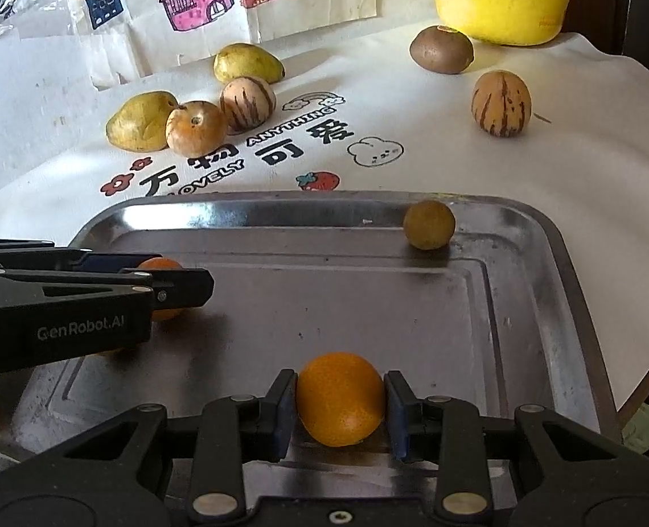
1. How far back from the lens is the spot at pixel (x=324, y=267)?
Approximately 23.2 cm.
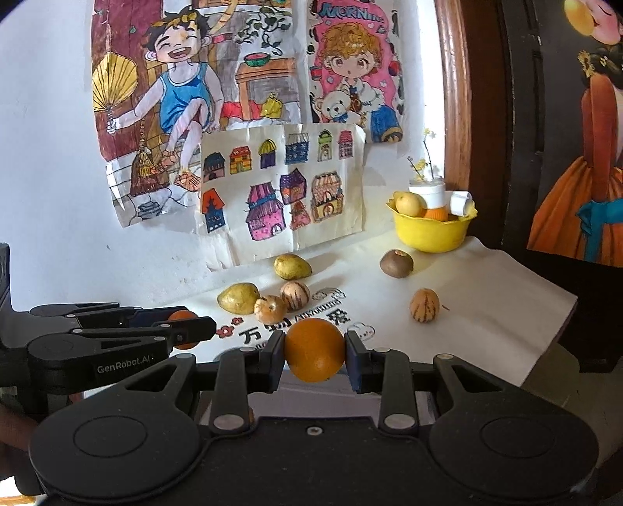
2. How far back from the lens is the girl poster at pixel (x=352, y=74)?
Approximately 51.7 cm.
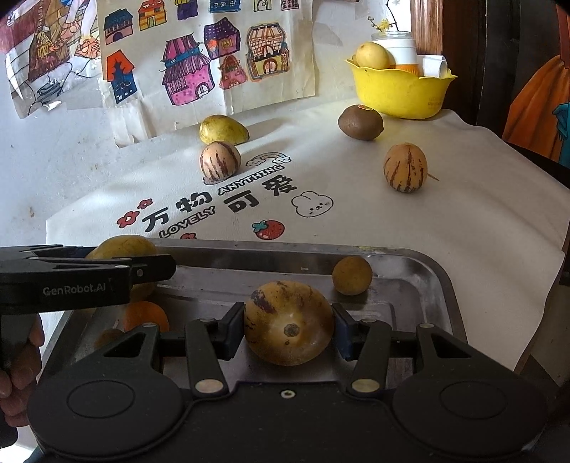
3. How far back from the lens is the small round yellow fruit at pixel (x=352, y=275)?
Approximately 17.5 cm.
